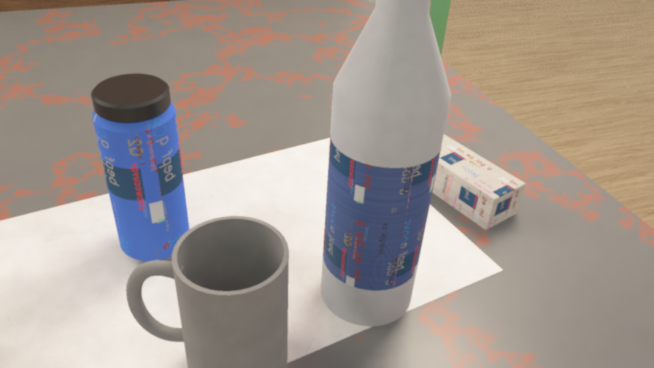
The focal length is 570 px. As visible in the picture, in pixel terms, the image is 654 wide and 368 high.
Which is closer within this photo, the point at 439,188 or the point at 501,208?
the point at 501,208

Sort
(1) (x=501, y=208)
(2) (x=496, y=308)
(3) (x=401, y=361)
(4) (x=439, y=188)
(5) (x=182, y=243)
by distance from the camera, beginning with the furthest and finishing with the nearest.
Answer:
1. (4) (x=439, y=188)
2. (1) (x=501, y=208)
3. (2) (x=496, y=308)
4. (3) (x=401, y=361)
5. (5) (x=182, y=243)

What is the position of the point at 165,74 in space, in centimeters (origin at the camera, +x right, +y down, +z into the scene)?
(-22.5, -15.3, 79.0)

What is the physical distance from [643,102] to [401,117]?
8.537 feet

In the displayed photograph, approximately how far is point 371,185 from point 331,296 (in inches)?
4.71

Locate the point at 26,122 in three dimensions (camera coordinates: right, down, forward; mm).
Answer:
(-354, -73, 667)

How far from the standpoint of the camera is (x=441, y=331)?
1.455ft

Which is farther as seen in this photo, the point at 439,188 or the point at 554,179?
the point at 554,179

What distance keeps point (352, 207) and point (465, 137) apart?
0.349m

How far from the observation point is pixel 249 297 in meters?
0.324

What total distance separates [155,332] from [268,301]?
0.104 m

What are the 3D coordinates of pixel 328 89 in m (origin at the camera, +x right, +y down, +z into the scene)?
(0.002, -0.130, 0.776)

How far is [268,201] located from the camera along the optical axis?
566 millimetres

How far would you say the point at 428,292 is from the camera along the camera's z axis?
0.476m

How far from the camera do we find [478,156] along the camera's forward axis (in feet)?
1.914

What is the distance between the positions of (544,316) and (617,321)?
0.193 ft

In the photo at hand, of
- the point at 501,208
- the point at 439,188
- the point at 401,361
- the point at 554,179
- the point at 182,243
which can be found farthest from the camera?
the point at 554,179

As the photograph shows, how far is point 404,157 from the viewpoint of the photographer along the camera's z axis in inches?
13.86

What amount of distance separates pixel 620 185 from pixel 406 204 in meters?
1.879

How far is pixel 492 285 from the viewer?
487mm

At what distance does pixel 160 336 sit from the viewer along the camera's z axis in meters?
0.391

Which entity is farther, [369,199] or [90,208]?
[90,208]

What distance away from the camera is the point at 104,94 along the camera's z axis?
0.410m
